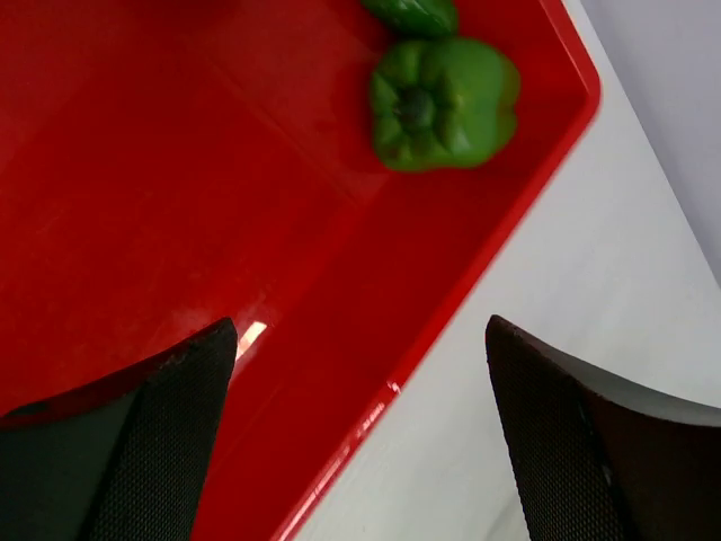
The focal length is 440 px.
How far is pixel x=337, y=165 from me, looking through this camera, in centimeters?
Approximately 26.8 cm.
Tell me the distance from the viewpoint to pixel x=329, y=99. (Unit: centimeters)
Approximately 25.8 cm.
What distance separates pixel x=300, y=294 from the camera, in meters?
Approximately 0.274 m.
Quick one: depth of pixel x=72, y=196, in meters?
Approximately 0.211 m.
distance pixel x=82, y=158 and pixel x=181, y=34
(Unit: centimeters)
Approximately 7.8 cm.
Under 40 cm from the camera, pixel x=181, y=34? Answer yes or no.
Yes.
